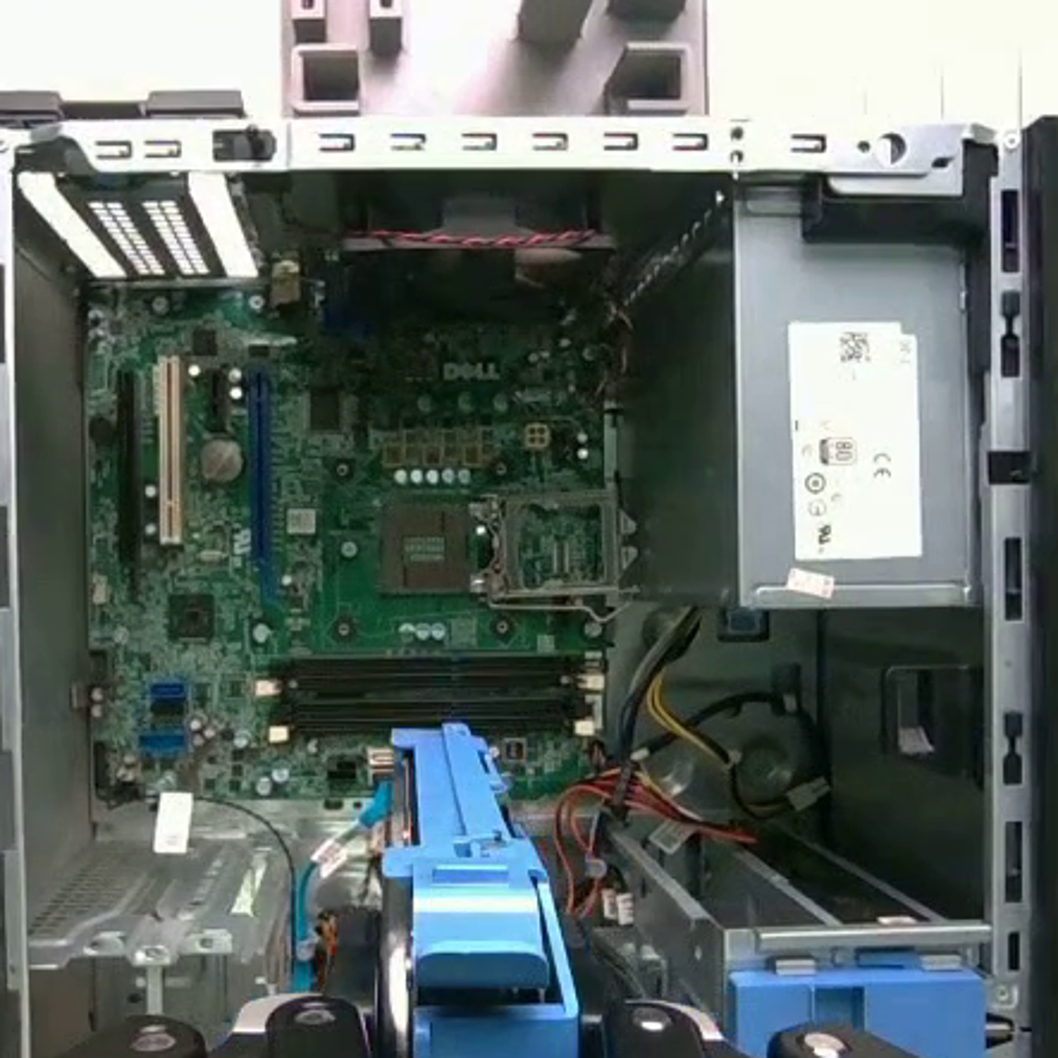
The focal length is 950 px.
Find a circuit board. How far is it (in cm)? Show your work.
Location: (354, 531)
Endpoints: (90, 544), (618, 539)
Apparent size = √((618 - 90)² + (544 - 539)²) = 528 px
True size ≈ 24.4 cm
Depth = focal length · true size / apparent size = 950 · 24.4 / 528 = 43.9 cm
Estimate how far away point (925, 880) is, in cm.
35.6
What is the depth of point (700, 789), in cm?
46.0
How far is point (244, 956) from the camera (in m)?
0.313
